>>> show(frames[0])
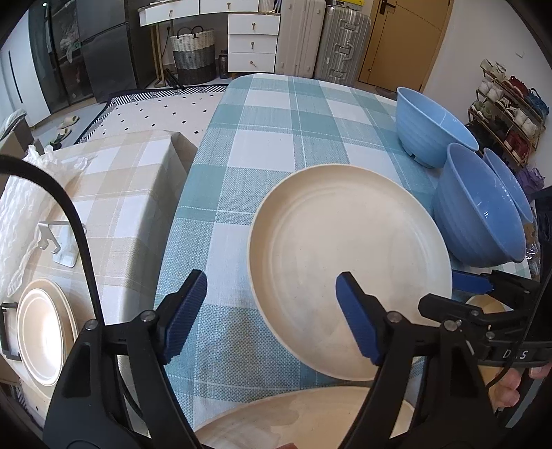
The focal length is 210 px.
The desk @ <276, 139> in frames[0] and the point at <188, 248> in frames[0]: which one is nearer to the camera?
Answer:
The point at <188, 248> in frames[0]
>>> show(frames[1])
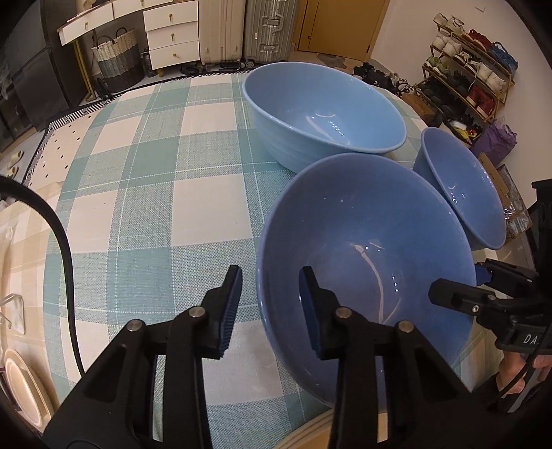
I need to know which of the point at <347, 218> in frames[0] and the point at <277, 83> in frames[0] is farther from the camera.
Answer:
The point at <277, 83> in frames[0]
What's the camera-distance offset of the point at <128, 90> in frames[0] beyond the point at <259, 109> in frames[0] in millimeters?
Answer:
Roughly 1096 mm
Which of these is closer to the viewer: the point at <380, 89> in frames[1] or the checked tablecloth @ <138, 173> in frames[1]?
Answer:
The checked tablecloth @ <138, 173> in frames[1]
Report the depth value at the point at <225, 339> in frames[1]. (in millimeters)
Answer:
Roughly 72 mm
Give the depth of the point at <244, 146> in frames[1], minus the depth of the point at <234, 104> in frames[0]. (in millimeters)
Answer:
-74 mm
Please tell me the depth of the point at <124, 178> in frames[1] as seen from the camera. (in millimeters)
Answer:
Roughly 249 mm
